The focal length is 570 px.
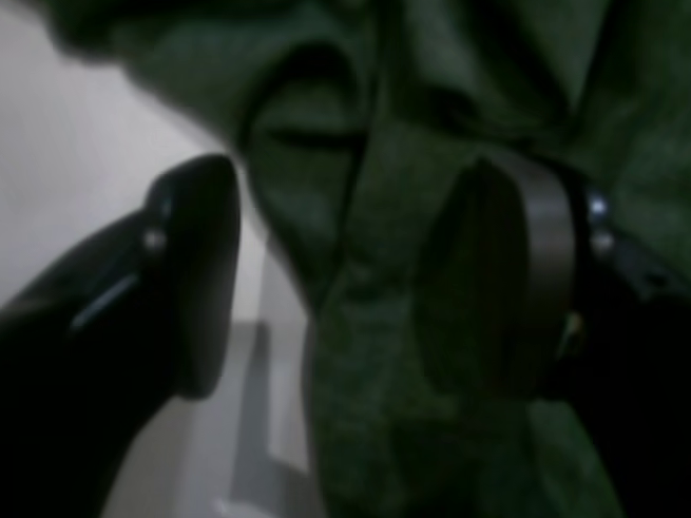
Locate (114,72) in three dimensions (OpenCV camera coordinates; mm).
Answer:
(-53, -43, 130)

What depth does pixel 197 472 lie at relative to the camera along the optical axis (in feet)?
0.42

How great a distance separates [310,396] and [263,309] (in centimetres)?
2.1

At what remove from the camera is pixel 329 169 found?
0.413 feet

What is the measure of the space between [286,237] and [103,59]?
5.9 cm

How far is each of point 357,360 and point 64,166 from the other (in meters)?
0.08

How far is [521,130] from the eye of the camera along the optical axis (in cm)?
11.2

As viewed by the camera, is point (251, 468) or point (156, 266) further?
point (251, 468)

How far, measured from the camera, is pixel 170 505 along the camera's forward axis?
129 mm

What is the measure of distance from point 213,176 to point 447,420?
69 mm

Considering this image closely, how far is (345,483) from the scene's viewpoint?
12.2 centimetres

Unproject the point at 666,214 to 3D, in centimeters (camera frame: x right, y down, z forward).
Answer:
(6.9, -0.9, 11.9)

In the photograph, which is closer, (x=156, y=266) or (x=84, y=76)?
(x=156, y=266)

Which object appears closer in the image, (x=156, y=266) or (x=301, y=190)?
(x=156, y=266)

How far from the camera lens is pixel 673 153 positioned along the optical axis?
0.12 m

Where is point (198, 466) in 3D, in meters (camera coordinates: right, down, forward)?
(-0.032, 0.045, 0.129)

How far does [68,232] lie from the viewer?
5.16 inches

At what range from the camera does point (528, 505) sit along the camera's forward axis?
0.12m

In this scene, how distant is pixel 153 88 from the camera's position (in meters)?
0.13
